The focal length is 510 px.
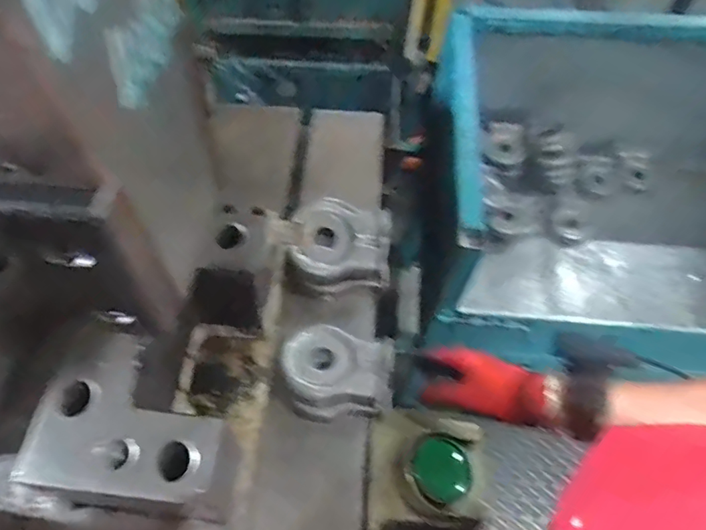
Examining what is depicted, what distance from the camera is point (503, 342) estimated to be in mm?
1030

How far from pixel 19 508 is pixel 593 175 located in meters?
1.355

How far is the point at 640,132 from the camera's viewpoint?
4.621 ft

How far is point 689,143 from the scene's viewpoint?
1203 millimetres

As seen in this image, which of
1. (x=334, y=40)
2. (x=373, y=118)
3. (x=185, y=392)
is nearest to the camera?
(x=185, y=392)

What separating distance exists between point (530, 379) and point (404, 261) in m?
1.200

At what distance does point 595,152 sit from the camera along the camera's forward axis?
53.04 inches

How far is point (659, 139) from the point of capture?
1.211m

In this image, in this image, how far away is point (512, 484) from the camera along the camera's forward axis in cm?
50.3

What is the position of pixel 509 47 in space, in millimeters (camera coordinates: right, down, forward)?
(350, -492, 1204)

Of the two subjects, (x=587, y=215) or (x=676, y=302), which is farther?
(x=587, y=215)

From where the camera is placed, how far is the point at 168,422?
1.131 ft

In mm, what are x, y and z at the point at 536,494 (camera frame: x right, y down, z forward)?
(174, 221, 497)

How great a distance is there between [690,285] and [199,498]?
123.3 centimetres

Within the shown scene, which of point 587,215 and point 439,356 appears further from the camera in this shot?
point 587,215

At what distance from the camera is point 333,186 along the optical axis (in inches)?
32.65

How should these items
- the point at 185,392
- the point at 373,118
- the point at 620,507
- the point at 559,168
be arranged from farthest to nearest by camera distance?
1. the point at 559,168
2. the point at 373,118
3. the point at 185,392
4. the point at 620,507

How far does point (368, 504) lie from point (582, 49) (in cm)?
102.7

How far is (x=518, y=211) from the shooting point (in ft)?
4.175

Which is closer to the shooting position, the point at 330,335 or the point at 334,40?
the point at 330,335

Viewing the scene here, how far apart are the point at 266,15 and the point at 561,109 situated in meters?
0.867

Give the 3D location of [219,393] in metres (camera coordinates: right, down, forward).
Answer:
(-0.150, 0.144, 0.553)

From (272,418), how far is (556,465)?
11.45 inches
